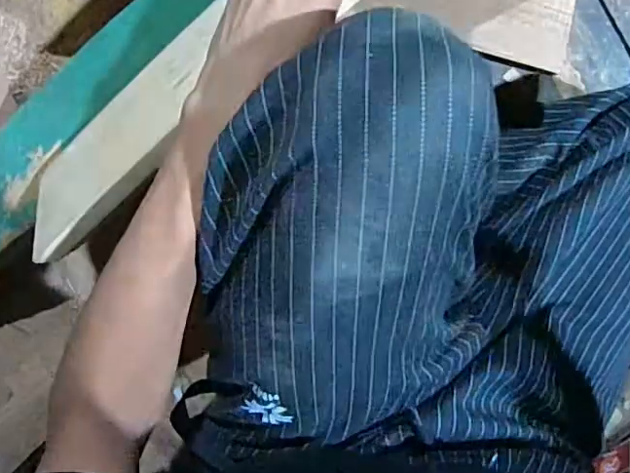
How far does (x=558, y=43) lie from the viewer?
1.640ft

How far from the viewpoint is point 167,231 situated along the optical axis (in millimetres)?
334

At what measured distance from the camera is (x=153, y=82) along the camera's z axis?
44.6 centimetres

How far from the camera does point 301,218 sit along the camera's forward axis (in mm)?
281

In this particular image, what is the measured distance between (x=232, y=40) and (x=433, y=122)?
14.2 cm

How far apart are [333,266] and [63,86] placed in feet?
1.16

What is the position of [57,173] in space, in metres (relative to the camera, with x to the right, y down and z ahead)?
(-0.219, -0.045, 0.476)

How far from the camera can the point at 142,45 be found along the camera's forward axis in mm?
469

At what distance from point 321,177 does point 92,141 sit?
27.6 centimetres

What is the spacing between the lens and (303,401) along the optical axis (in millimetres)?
367

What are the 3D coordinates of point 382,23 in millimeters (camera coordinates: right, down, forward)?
(31, -99, 266)

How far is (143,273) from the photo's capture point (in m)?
0.33

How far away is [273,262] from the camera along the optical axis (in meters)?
0.30

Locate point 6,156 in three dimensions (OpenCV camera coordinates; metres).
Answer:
(-0.302, -0.064, 0.527)

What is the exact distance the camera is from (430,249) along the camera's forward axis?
291 millimetres
